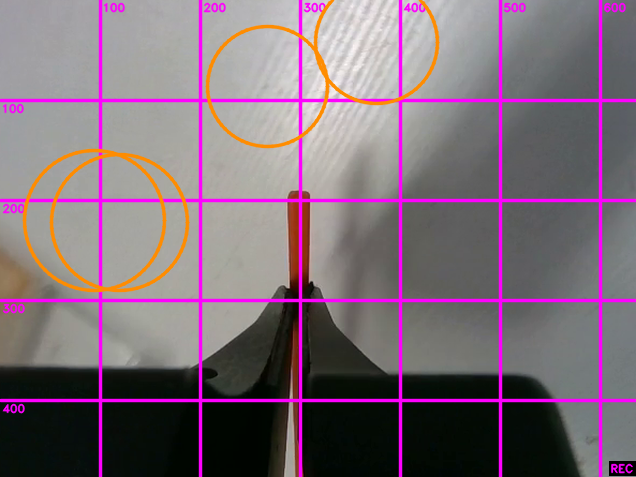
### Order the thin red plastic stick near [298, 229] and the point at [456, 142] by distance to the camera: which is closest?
the thin red plastic stick near [298, 229]

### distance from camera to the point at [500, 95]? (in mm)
139 mm

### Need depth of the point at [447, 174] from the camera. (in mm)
154 mm

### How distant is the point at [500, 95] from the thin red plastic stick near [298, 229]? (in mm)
81 mm

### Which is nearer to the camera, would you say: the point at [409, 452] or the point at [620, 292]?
the point at [409, 452]

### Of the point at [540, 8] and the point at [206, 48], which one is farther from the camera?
the point at [206, 48]

